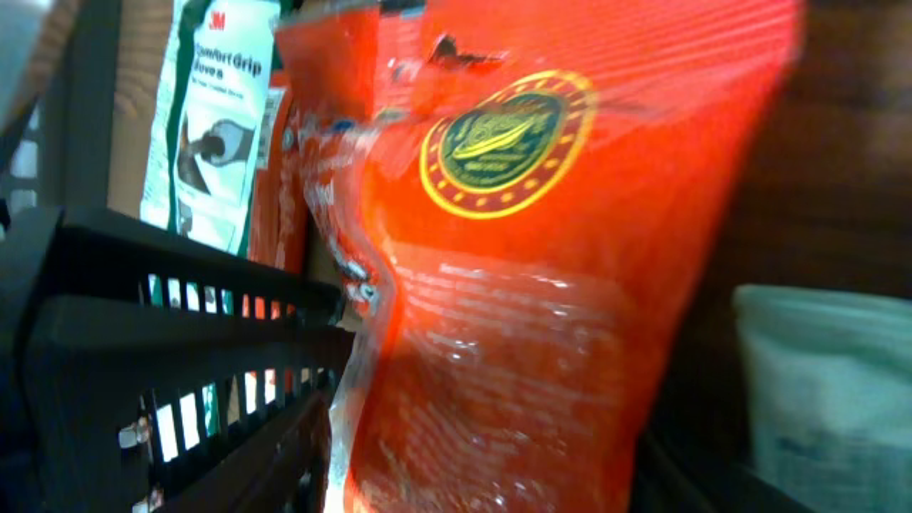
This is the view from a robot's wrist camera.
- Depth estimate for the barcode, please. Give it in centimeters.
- 18.2 cm
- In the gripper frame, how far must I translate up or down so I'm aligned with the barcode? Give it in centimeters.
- 5.2 cm up
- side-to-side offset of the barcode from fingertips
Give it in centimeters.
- 7.1 cm left
